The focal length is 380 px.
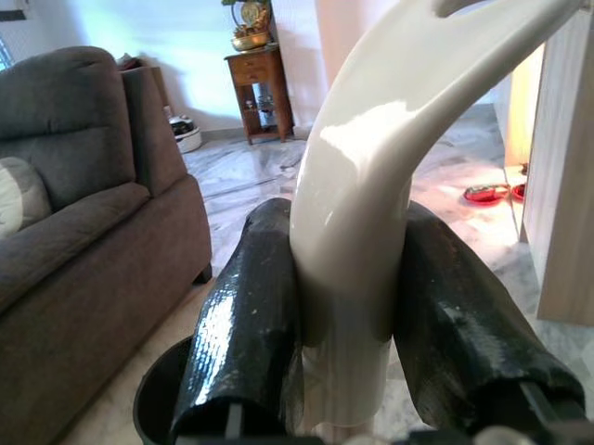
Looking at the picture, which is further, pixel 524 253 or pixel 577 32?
pixel 524 253

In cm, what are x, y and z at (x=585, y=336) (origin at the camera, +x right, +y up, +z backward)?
(74.4, -30.5, -96.3)

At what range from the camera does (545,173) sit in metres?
1.007

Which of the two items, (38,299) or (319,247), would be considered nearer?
(319,247)

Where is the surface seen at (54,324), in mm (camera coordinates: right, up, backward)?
(-563, -250, -870)

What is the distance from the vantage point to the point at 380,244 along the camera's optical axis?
6.2cm

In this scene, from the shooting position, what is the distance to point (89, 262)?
0.940m

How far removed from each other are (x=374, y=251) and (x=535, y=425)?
0.046m

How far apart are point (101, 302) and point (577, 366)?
3.905 feet

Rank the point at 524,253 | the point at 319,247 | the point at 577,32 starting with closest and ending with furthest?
the point at 319,247 → the point at 577,32 → the point at 524,253

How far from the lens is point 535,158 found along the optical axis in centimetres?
112.6

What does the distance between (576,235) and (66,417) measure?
4.322 feet

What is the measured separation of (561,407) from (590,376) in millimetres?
1068

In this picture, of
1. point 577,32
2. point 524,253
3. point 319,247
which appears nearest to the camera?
point 319,247

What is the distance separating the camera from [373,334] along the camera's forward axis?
3.04 inches

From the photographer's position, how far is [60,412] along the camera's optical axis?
90.9cm

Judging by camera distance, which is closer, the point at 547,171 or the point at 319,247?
the point at 319,247

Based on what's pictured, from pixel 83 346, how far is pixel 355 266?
1.078m

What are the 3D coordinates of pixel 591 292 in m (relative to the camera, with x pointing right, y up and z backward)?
(0.737, -0.187, -0.932)

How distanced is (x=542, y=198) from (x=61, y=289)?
4.139ft

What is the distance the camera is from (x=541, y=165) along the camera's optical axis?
3.465ft

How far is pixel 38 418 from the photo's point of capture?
0.863 m

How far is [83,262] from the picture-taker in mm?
929
